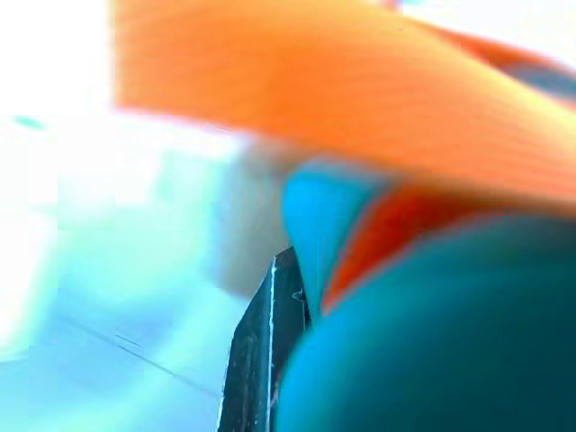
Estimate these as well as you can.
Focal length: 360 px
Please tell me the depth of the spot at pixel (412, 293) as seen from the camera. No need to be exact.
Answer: 3 in.
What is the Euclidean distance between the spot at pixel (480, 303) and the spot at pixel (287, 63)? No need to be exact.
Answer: 2 in.
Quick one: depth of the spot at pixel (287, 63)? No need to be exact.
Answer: 2 in.
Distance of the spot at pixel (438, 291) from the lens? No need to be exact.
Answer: 3 in.
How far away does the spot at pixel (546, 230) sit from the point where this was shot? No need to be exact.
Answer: 3 in.
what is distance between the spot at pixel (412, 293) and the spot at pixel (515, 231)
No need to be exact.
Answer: 1 in.
